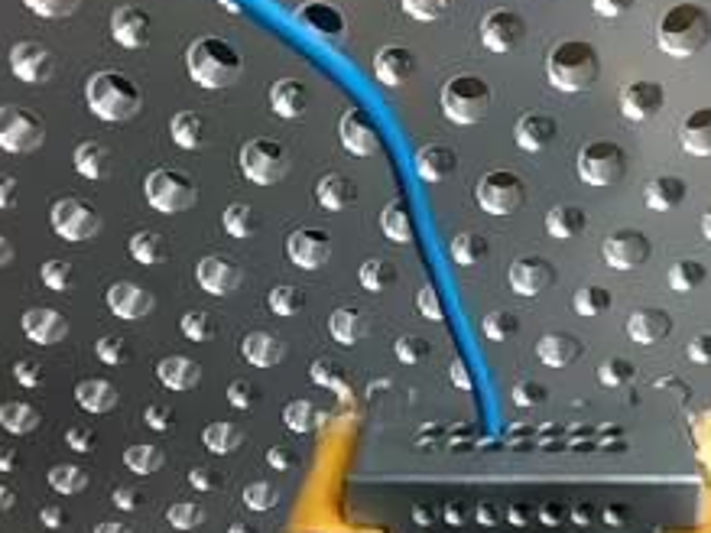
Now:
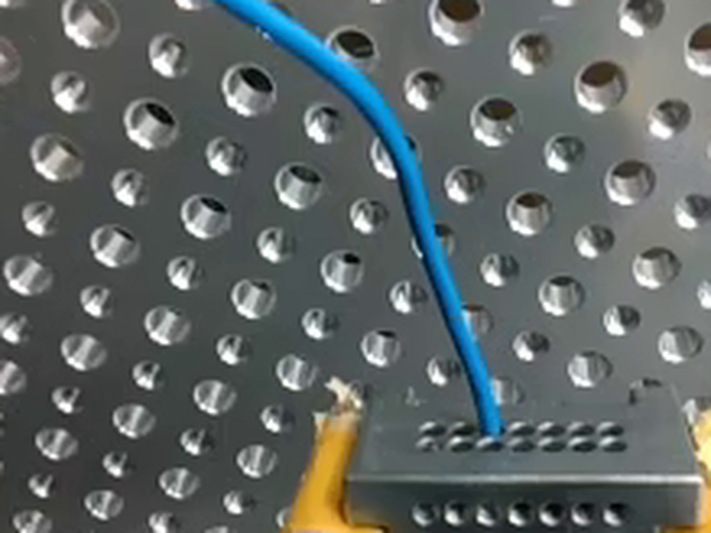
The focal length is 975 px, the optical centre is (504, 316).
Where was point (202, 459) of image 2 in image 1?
[167, 436]
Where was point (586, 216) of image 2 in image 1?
[557, 196]
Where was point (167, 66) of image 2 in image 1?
[129, 37]
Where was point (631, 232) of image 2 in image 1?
[602, 213]
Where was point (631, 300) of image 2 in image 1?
[601, 281]
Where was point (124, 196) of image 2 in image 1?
[87, 169]
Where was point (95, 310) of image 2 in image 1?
[57, 284]
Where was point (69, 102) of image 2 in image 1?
[29, 72]
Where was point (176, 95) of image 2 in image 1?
[140, 67]
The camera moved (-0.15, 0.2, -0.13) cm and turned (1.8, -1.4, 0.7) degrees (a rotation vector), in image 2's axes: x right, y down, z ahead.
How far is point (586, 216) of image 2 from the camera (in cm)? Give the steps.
Same point in image 1: (557, 196)
Lens distortion: small
Corrected for the turn = (557, 196) rotated by (-1.8, 1.4, -0.7) degrees = (579, 226)
Disparity in y = 226 - 216 = 10 px
Pixels from centre = 226 - 316 = -90 px
Depth = (focal length * move down - pixels from centre * move ahead) / disparity = (975 * 0.2 - (-90) * (-0.13)) / 10 = (195 - 11.7) / 10 = 183.3 / 10 = 18.3 cm
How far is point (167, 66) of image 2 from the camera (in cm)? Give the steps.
Same point in image 1: (129, 37)
Lens distortion: small
Corrected for the turn = (129, 37) rotated by (-1.8, 1.4, -0.7) degrees = (156, 77)
Disparity in x = 156 - 167 = -11 px
Pixels from centre = 156 - 504 = -348 px
Depth = (focal length * move right - pixels from centre * move ahead) / disparity = (975 * (-0.15) - (-348) * (-0.13)) / (-11) = (-146.25 - 45.24) / (-11) = -191.49 / (-11) = 17.4 cm
